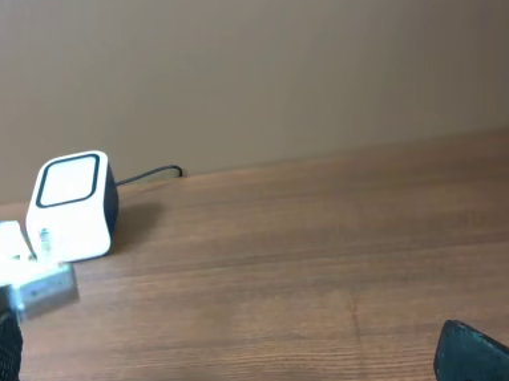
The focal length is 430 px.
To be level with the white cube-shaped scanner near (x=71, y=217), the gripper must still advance 33.7 centimetres.
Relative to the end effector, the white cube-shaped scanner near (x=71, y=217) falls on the left.
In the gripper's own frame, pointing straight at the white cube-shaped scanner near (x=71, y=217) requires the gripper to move down.
